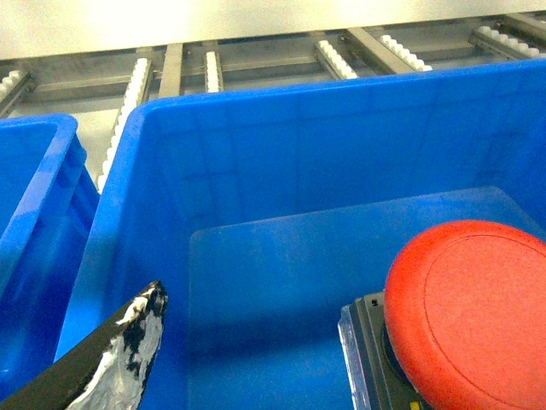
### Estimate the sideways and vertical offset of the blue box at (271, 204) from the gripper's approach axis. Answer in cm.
Left: 1.7 cm, down: 12.0 cm

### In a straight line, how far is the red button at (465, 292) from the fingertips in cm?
Around 4.2 cm

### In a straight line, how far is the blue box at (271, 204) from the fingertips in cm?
Around 29.5 cm

